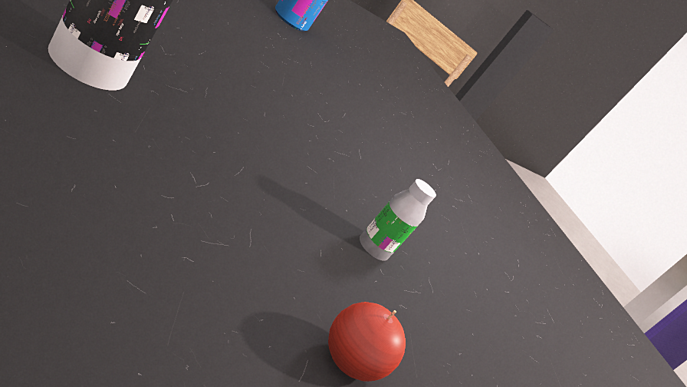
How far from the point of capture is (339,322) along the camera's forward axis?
1.815 ft

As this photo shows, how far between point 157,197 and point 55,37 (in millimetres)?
220

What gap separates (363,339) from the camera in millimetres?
535

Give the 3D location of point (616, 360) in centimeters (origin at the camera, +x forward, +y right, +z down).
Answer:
(98.5, 42.5, 26.0)

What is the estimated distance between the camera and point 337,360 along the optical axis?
0.549m

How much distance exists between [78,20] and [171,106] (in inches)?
5.60

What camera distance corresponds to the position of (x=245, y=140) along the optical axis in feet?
2.586

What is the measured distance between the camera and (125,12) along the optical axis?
630 millimetres

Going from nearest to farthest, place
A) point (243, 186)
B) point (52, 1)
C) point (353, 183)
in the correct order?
point (243, 186) < point (52, 1) < point (353, 183)

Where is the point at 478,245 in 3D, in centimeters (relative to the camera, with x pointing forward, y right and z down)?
(99.7, 21.2, 8.2)

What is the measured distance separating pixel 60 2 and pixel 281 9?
56.1 cm

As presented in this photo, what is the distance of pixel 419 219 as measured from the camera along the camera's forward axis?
74.1cm

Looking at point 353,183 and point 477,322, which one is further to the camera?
point 353,183

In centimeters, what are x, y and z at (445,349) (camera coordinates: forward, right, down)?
(70.3, 11.4, 17.4)

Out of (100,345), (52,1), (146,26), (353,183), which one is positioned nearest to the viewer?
(100,345)

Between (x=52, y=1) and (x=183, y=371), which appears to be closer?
(x=183, y=371)

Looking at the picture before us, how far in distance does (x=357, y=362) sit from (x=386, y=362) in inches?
0.96

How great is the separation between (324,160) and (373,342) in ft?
1.294

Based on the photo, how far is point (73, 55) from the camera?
0.651 metres

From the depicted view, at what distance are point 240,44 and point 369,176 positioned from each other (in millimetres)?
310

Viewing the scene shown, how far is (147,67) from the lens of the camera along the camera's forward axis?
2.551 feet

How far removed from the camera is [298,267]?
65.0cm
